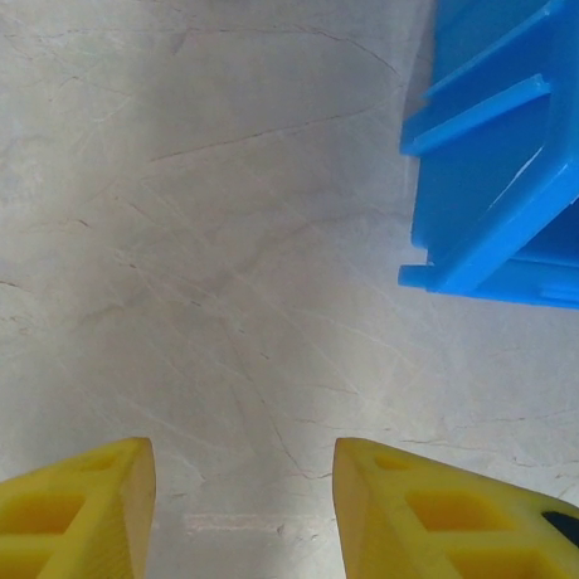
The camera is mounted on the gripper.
remaining stroke from the fingertips to the bin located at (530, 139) (meters)	0.067
the bin L/R of the fingertips	right
Cam view up-or-down from the gripper's centerline for the bin	up
